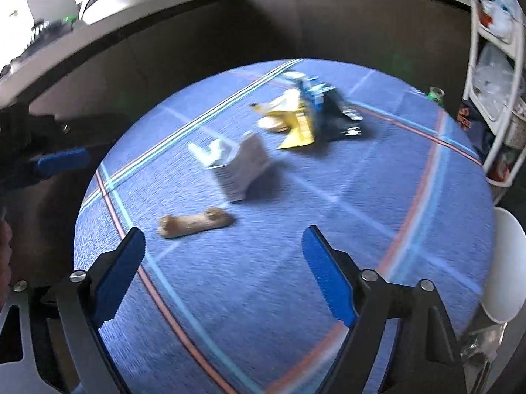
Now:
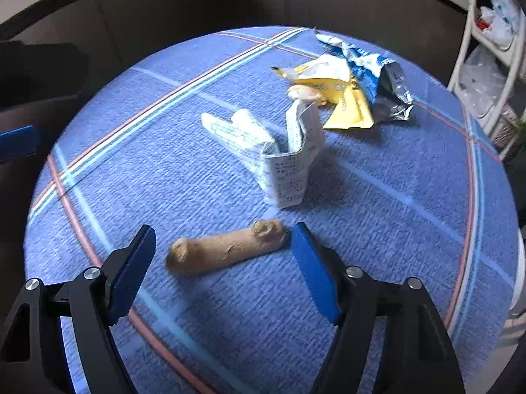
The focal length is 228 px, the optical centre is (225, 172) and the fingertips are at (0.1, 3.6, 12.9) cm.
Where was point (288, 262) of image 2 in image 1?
[227, 234]
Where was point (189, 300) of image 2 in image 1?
[166, 252]
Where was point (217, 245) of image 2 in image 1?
[185, 220]
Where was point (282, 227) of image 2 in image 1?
[223, 212]
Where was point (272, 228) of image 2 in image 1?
[215, 212]
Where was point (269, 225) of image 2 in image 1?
[215, 210]
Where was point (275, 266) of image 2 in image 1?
[217, 236]
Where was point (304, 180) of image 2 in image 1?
[240, 183]
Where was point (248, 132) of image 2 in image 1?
[213, 154]
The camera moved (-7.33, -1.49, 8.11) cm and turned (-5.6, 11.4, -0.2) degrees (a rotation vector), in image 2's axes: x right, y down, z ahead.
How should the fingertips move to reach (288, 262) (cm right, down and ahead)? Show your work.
Same point in image 1: (227, 234)
Lens distortion: small
Without the rotation = (227, 234) rotated by (5.6, -11.4, 0.2) degrees = (181, 211)
Disparity in x = 181 - 288 = -107 px
Pixels from centre = 181 - 225 = -44 px
Depth = (focal length * move right - pixels from centre * move ahead) / disparity = (228 * (-7.33) - (-44) * 8.11) / (-107) = (-1671.24 - (-356.84)) / (-107) = -1314.4 / (-107) = 12.3 cm
Right of the camera: about 3.7 cm
Down from the camera: about 5.3 cm
From the fingertips = (right, down, depth) - fingertips = (3.7, 5.3, 12.3) - (0.1, 3.6, 12.9) = (3.6, 1.7, -0.6) cm
Would closing now pinch that exact spot? maybe
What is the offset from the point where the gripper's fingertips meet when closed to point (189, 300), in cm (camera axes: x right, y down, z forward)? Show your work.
Same point in image 1: (166, 252)
Lens distortion: noticeable, but triangulation still works here
Without the rotation = (166, 252) rotated by (5.6, -11.4, 0.2) degrees = (117, 232)
Disparity in x = 117 - 189 = -72 px
Pixels from centre = 117 - 225 = -108 px
Depth = (focal length * move right - pixels from centre * move ahead) / disparity = (228 * (-7.33) - (-108) * 8.11) / (-72) = (-1671.24 - (-875.88)) / (-72) = -795.36 / (-72) = 11.0 cm
Right of the camera: about -2.0 cm
Down from the camera: about 7.1 cm
From the fingertips = (right, down, depth) - fingertips = (-2.0, 7.1, 11.0) - (0.1, 3.6, 12.9) = (-2.1, 3.5, -1.9) cm
Would closing now pinch that exact spot? no
